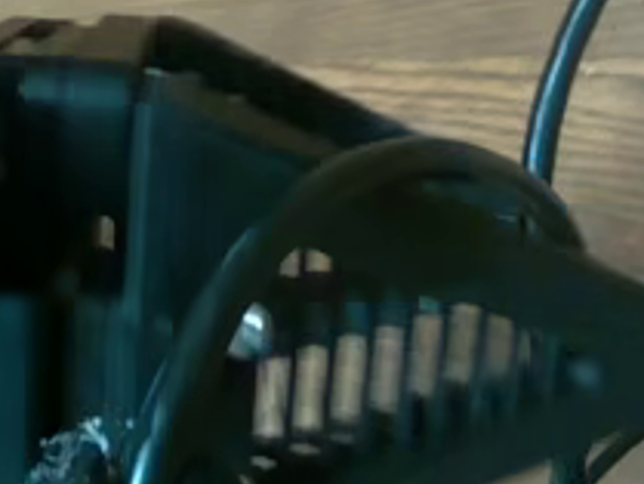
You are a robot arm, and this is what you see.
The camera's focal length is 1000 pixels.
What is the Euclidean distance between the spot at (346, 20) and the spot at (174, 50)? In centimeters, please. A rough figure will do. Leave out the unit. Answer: 34
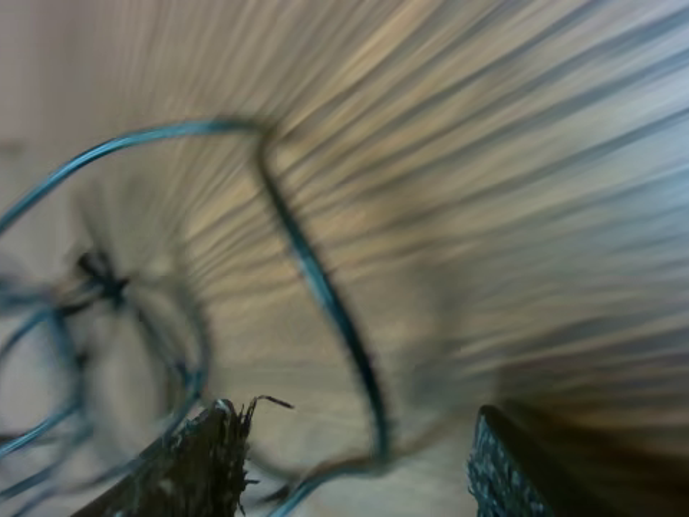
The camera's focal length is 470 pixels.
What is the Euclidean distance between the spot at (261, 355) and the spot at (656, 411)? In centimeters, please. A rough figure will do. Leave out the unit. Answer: 15
